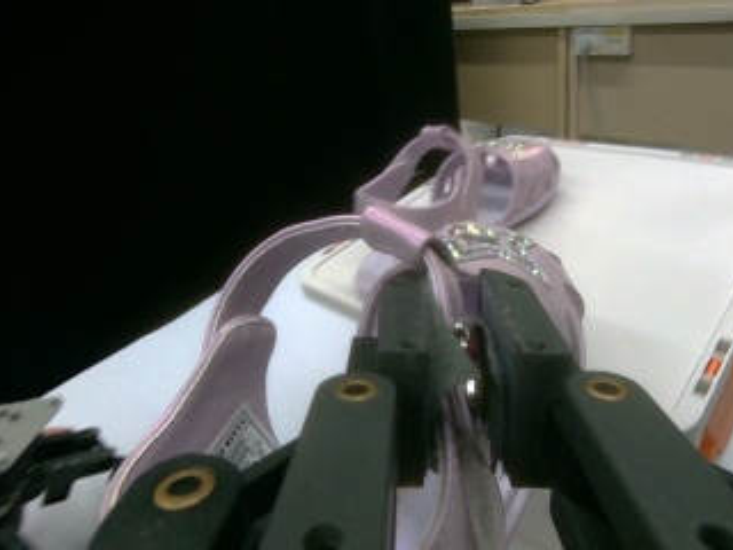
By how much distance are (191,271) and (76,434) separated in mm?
754

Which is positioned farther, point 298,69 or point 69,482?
point 298,69

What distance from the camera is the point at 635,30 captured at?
1457mm

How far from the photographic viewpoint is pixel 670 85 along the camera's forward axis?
147.0 centimetres

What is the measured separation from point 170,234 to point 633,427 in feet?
3.627

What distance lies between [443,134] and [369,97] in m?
1.153

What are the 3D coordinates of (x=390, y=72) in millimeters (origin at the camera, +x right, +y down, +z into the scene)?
(69, -564, 1381)

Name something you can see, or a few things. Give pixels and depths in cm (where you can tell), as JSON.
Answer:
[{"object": "box lid", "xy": [663, 241], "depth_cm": 27.7}, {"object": "held sandal", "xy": [253, 390]}]

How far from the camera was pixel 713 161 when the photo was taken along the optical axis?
1.120ft

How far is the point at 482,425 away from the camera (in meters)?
0.084

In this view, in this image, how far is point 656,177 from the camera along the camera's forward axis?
340mm

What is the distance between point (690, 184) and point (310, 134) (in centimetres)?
104.0

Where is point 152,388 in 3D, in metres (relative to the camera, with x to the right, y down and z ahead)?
(-0.222, 0.118, 0.536)

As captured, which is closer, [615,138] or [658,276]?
[658,276]

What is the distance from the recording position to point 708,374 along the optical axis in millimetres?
194

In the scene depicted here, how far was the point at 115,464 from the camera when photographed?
15.81 inches

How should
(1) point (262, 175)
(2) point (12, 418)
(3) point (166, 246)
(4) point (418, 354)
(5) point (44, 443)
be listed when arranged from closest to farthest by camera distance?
1. (4) point (418, 354)
2. (2) point (12, 418)
3. (5) point (44, 443)
4. (3) point (166, 246)
5. (1) point (262, 175)

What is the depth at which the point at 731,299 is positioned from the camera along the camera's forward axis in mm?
227
